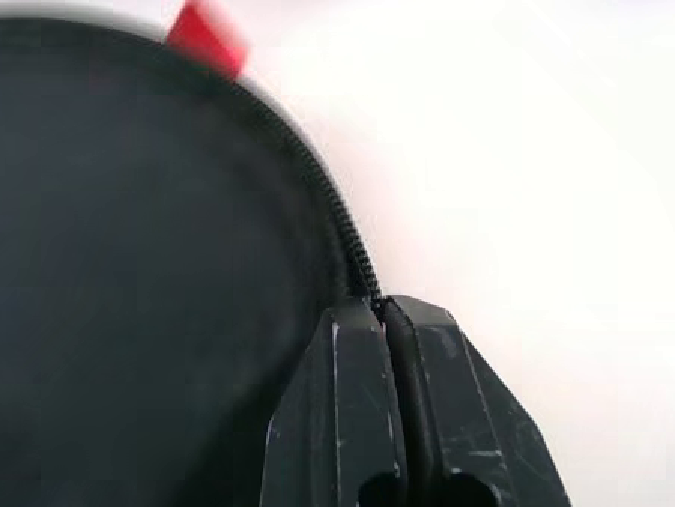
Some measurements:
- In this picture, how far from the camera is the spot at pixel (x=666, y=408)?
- 11 centimetres or so.
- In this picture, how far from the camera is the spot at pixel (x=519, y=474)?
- 6 centimetres or so.
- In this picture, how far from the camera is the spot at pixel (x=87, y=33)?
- 15 centimetres or so.
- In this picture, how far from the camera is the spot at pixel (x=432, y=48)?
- 17 centimetres or so.
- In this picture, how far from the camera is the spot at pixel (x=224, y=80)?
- 14 centimetres or so.
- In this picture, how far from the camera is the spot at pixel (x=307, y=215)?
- 12 centimetres or so.
